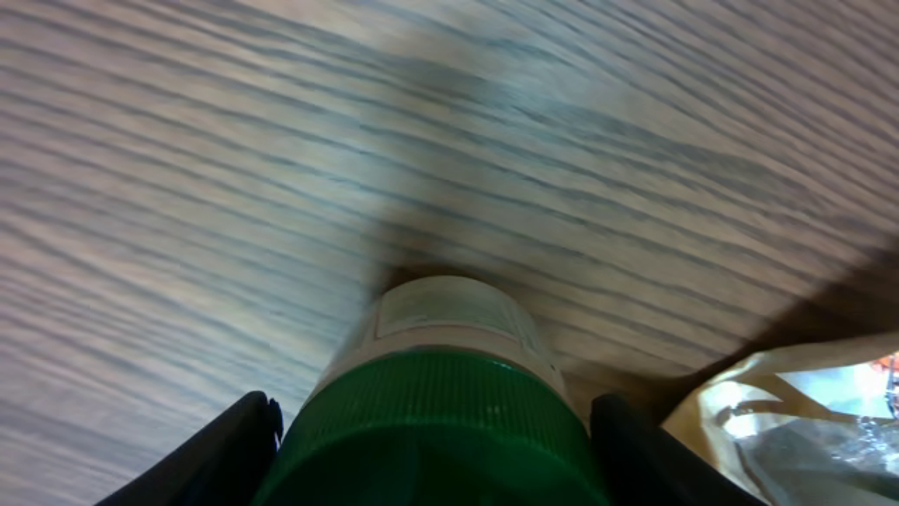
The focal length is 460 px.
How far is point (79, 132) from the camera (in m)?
0.143
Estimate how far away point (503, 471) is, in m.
0.068
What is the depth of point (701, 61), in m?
0.141
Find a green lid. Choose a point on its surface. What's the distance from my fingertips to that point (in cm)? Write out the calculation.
Where the fingertips would meet: pixel (444, 418), depth ≈ 9.5 cm
Green lid: pixel (436, 427), depth ≈ 6.8 cm
Forward = object depth - fingertip depth = 6.8 - 9.5 = -2.7 cm
Right of the fingertips ≈ -0.1 cm
Down from the fingertips ≈ -0.8 cm
Total distance = √(forward² + right² + down²) = √((-2.7)² + (-0.1)² + (-0.8)²) = 2.8 cm
